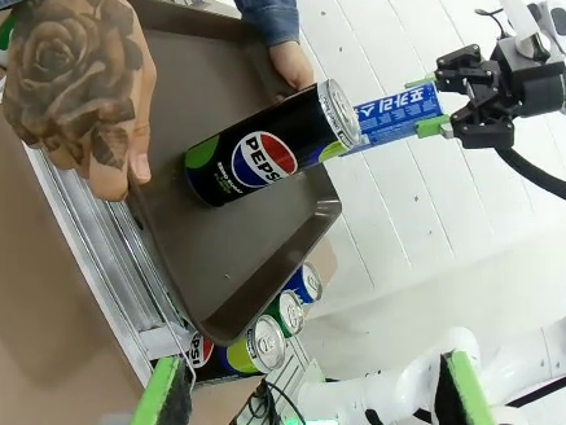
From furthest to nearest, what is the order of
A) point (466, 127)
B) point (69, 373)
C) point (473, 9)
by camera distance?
point (473, 9)
point (466, 127)
point (69, 373)

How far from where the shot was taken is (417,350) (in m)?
1.918

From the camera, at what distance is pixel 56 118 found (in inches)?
9.13

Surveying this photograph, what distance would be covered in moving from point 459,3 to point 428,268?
104.8 cm

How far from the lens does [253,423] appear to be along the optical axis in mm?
808

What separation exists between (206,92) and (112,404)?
33.6 cm

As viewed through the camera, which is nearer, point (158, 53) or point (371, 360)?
point (158, 53)

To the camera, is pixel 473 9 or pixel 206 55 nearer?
pixel 206 55

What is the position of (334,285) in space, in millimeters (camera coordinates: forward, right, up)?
(2040, 230, -320)

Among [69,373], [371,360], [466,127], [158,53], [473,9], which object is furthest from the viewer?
[371,360]

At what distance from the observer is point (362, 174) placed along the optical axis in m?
1.878

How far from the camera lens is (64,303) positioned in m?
0.409

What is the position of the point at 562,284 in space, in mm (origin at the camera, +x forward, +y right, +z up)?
(1634, 1122, -280)

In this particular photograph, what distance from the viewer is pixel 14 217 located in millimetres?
391

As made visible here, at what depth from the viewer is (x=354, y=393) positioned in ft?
2.953

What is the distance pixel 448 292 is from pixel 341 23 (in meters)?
1.154

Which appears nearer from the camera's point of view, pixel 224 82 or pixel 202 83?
pixel 202 83

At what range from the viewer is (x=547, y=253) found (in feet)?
5.374

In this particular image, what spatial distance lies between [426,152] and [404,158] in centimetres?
9.2

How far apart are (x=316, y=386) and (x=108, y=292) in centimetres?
64.2

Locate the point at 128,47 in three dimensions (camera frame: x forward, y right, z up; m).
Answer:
(0.236, -0.083, 0.091)

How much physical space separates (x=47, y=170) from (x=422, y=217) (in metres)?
1.590

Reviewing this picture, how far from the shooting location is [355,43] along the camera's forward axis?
1.746m
